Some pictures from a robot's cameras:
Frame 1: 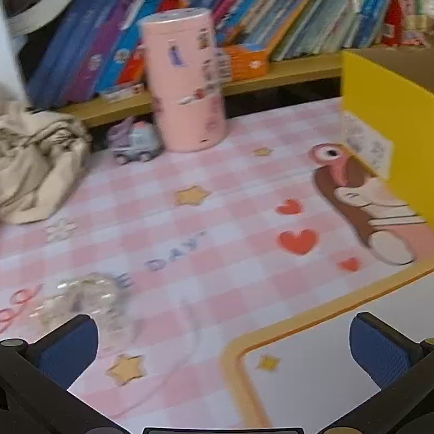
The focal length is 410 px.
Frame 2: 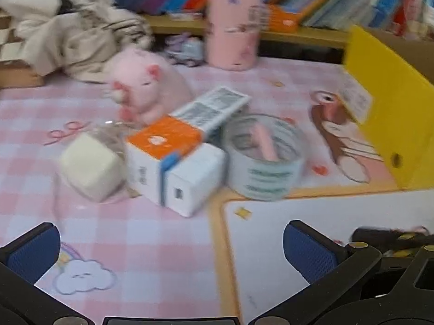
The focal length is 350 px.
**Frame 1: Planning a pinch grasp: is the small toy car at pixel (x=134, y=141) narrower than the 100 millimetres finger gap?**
yes

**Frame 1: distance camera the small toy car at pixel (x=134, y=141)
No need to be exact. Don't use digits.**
four hundred seventy-two millimetres

